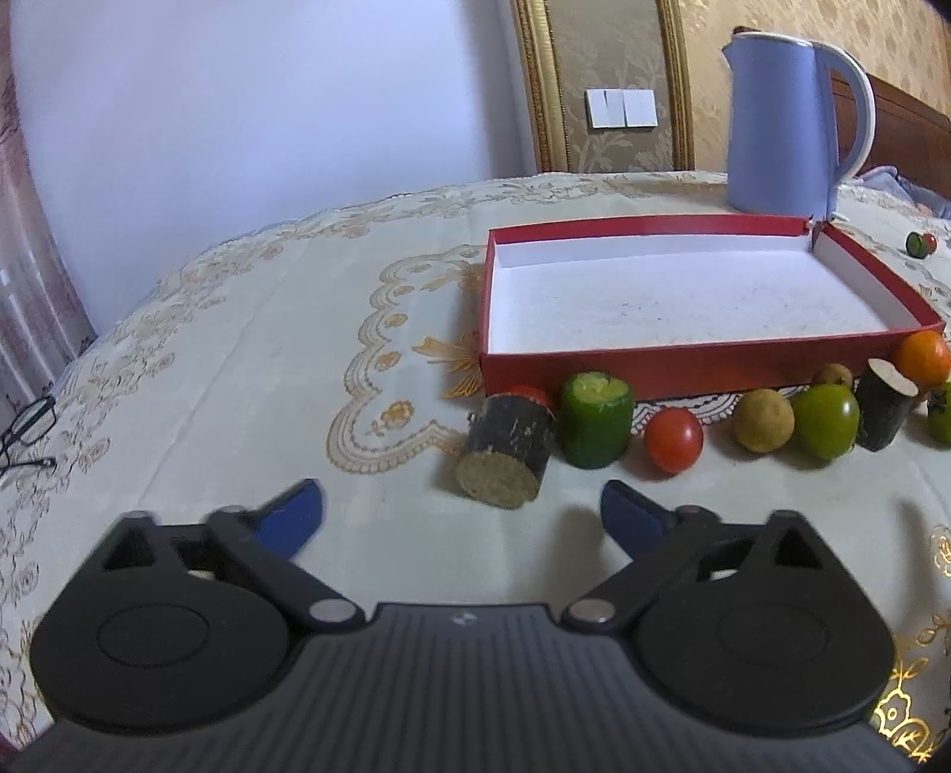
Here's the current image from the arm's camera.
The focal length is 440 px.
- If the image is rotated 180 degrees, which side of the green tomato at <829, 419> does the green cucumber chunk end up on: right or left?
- Right.
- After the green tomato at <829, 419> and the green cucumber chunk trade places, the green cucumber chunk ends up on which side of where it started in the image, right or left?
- Right.
